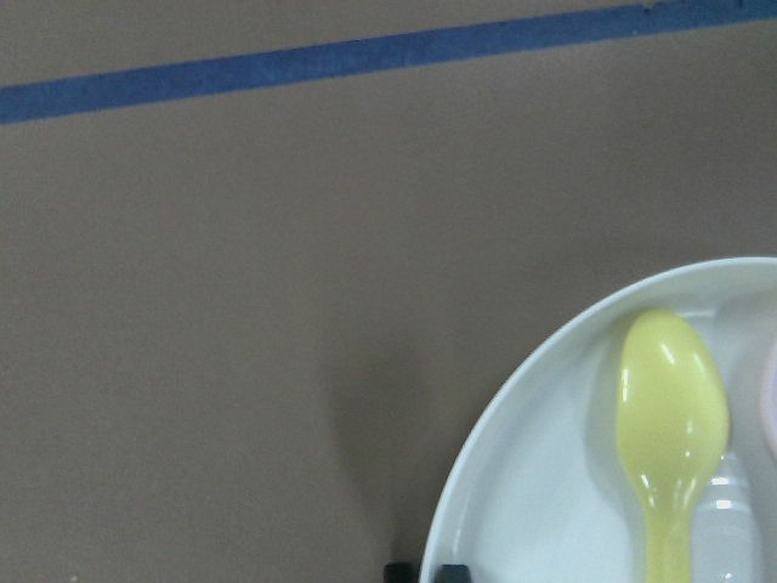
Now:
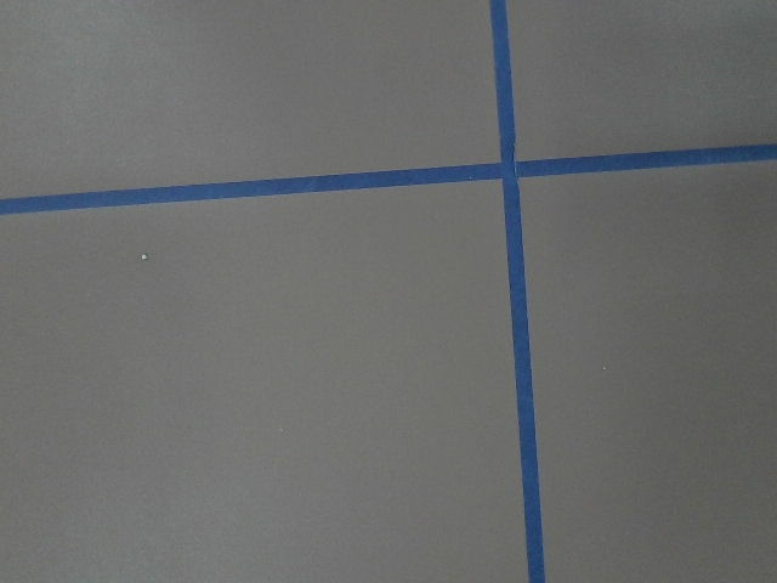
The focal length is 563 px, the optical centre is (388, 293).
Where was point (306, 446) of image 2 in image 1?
out of view
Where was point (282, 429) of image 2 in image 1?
out of view
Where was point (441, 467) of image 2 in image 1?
out of view
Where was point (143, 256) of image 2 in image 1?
out of view
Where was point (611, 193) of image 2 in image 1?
[68, 168]
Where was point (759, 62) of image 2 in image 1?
out of view
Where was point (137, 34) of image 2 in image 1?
out of view
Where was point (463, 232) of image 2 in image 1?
out of view
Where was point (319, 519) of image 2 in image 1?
out of view
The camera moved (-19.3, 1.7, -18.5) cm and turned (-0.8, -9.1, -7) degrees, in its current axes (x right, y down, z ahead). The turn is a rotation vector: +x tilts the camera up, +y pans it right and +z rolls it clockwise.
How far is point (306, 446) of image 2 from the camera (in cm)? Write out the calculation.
Same point in image 1: out of view, so can't triangulate
Depth ≈ 35.4 cm
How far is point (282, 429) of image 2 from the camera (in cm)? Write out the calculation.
Same point in image 1: out of view, so can't triangulate
Depth ≈ 35.5 cm
